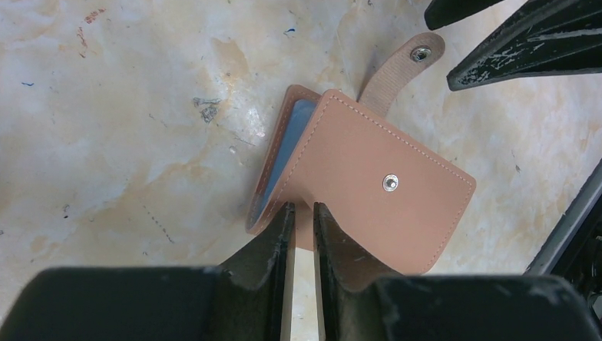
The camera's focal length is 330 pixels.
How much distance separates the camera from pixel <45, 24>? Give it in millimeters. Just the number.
121
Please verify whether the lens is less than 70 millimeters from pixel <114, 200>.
no
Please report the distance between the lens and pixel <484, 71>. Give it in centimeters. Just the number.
14.3
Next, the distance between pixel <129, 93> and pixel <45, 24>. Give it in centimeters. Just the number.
3.5
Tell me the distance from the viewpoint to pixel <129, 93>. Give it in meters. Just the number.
0.136
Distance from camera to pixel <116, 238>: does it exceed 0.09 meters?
yes
